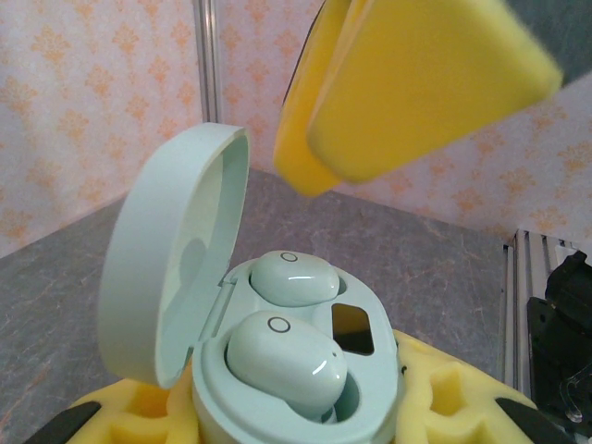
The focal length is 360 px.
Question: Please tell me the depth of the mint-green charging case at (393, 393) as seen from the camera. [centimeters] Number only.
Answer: 6.2

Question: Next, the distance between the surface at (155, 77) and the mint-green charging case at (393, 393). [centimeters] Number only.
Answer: 82.2

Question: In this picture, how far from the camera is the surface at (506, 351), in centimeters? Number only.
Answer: 45.5

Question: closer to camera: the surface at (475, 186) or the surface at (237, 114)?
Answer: surface at (475, 186)

